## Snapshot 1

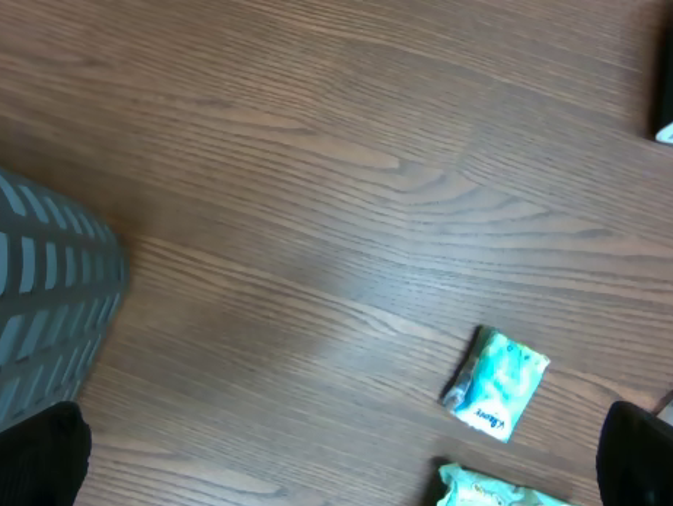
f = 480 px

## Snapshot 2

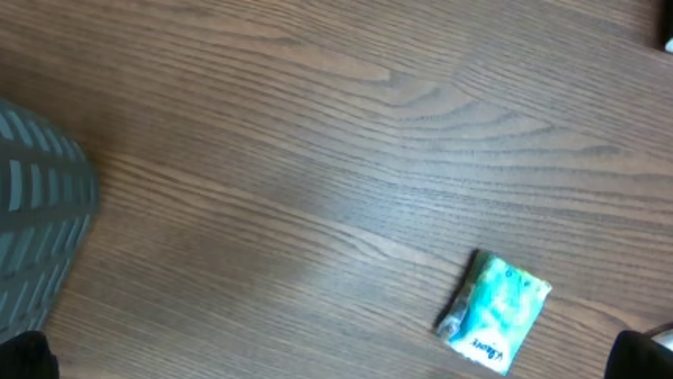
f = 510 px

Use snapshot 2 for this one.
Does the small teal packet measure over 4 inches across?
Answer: no
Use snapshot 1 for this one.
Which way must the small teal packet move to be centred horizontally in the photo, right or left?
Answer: left
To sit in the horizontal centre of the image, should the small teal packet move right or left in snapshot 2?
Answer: left
